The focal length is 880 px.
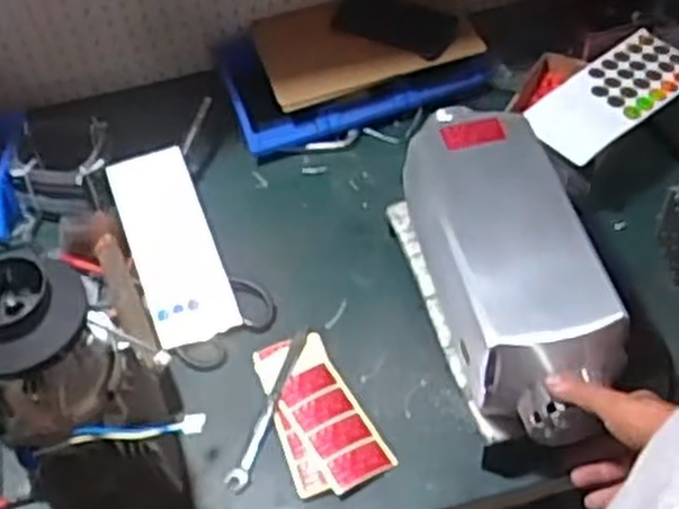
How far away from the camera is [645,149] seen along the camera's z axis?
109.7 cm

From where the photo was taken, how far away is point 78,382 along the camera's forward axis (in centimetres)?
76.1

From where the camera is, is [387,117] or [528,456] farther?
[387,117]

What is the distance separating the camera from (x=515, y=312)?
82.2 cm

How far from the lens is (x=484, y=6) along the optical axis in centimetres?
136.1

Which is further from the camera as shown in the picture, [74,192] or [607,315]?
[74,192]

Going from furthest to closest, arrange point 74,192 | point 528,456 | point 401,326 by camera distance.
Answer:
point 74,192 > point 401,326 > point 528,456

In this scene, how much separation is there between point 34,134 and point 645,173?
0.800 meters

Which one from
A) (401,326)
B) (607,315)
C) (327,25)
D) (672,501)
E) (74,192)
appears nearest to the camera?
(672,501)

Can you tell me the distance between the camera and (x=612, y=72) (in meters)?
1.111

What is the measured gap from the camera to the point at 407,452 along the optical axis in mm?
933

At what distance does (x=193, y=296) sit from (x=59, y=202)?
233 millimetres

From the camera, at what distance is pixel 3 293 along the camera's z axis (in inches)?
27.70

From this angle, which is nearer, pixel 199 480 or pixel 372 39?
pixel 199 480

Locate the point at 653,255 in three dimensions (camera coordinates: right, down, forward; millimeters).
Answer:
(368, 1, 1031)

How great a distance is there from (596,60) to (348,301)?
440 millimetres

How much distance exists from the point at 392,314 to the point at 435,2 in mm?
546

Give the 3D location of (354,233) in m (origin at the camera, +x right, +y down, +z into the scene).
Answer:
(0.019, -0.027, 1.130)

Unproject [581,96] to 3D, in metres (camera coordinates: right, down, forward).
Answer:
(0.301, -0.197, 1.094)

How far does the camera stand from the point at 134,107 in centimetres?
130.9

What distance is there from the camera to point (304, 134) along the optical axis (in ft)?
3.960

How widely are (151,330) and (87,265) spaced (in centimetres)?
12.4

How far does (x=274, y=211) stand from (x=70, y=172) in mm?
264
